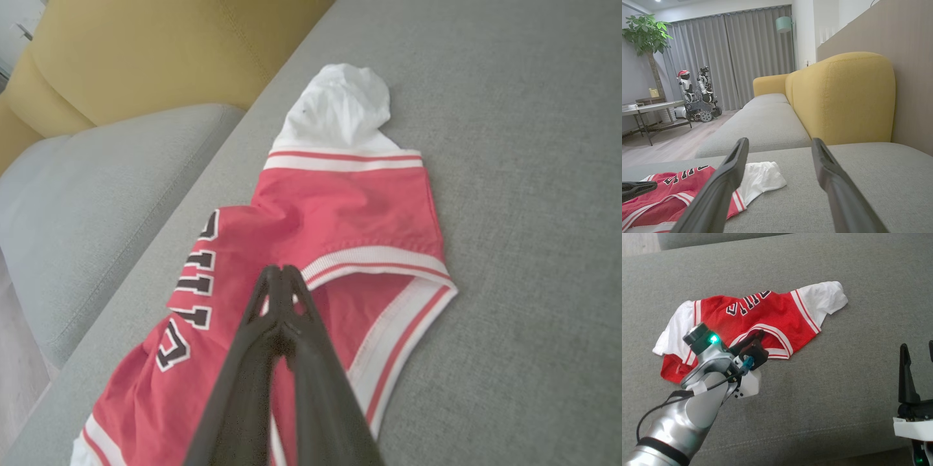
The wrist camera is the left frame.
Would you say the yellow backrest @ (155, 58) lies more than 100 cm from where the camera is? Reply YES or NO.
NO
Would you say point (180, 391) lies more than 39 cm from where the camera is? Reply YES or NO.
NO
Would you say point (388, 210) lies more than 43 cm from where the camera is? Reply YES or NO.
NO
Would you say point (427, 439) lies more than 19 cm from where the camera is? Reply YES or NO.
NO
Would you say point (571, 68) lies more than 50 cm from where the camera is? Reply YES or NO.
NO
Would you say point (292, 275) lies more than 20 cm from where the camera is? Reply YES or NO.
NO
